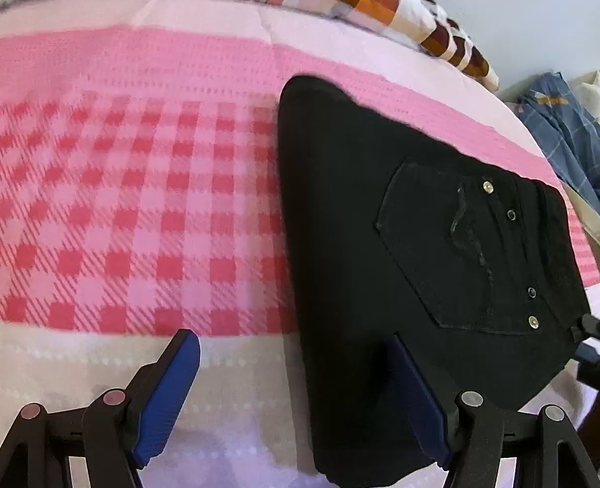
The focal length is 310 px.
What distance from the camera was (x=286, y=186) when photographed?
0.525ft

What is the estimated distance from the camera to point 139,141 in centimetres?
16.4

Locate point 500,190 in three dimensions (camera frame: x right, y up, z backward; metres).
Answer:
(0.158, 0.043, -0.208)

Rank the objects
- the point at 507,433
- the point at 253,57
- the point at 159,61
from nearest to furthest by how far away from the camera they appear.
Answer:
the point at 507,433 → the point at 159,61 → the point at 253,57

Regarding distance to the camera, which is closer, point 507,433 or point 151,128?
point 507,433

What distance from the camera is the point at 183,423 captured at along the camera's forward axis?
0.10 meters

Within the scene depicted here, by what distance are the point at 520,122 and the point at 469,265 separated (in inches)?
24.93

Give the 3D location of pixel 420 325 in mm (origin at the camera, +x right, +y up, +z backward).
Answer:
(56, -37, -134)

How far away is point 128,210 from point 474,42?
2.832 ft

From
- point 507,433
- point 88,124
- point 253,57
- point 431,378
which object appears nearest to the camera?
point 507,433

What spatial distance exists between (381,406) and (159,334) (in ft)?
0.31

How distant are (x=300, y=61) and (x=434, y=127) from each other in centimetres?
16.8

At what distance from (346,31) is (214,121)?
337mm

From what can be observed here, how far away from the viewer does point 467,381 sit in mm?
130

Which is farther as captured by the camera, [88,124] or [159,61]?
[159,61]

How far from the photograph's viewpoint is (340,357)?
0.376 feet

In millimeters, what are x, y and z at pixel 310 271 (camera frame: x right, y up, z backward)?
(5, -12, -134)

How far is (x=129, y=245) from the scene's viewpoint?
134mm

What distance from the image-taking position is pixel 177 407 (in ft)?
0.28

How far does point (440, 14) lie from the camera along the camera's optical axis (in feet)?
1.55

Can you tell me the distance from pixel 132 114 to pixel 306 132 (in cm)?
11.7

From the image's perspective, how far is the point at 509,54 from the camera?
619 mm

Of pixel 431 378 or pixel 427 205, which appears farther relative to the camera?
pixel 427 205
